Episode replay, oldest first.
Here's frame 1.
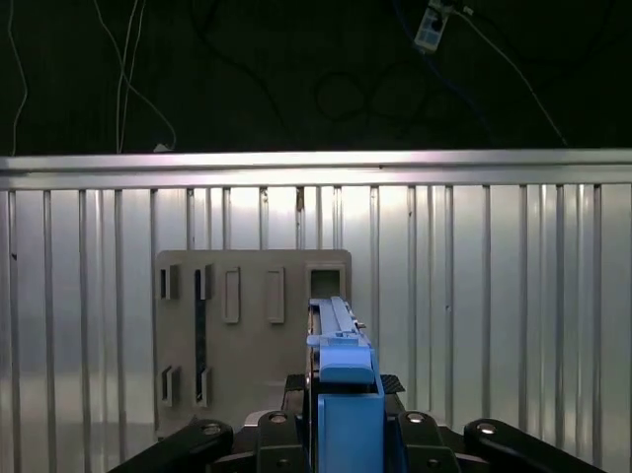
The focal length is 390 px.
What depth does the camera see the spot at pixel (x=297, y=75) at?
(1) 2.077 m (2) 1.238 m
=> 2
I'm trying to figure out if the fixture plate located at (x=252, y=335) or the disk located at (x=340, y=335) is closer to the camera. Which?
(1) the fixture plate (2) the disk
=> 2
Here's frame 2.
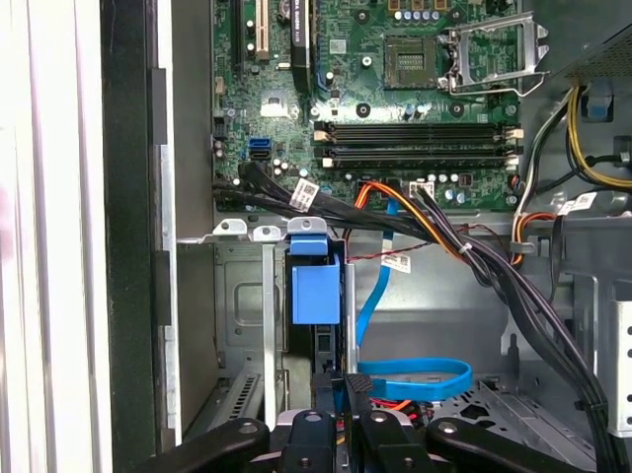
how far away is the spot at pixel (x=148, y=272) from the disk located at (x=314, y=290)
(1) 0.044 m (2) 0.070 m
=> 2
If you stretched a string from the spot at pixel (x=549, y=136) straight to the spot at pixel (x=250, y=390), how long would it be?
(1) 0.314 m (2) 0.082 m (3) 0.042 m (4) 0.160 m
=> 1
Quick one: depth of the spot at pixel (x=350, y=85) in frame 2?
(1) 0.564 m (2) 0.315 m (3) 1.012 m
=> 2
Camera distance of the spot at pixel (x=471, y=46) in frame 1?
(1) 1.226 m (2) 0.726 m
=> 1
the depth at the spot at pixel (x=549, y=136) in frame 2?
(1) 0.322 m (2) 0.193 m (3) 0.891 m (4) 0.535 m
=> 1
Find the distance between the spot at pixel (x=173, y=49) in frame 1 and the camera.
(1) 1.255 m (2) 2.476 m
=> 1
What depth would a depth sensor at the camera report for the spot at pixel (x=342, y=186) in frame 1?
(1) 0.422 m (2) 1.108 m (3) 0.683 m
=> 1
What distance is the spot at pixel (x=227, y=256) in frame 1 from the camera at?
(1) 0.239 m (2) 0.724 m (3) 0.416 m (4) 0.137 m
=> 3
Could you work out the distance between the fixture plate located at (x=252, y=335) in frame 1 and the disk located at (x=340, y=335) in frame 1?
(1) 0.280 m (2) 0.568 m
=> 1
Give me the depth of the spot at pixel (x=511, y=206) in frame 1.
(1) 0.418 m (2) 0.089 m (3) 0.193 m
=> 1
